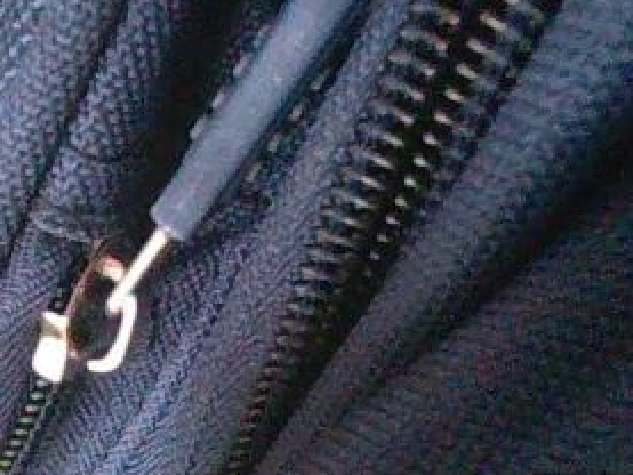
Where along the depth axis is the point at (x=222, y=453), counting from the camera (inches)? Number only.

3

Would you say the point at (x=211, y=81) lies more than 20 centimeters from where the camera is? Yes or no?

no

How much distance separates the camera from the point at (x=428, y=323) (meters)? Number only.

0.07

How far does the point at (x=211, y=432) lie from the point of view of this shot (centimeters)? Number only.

8

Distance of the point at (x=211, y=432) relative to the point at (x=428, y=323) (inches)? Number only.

1

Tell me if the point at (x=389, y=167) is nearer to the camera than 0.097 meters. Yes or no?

yes

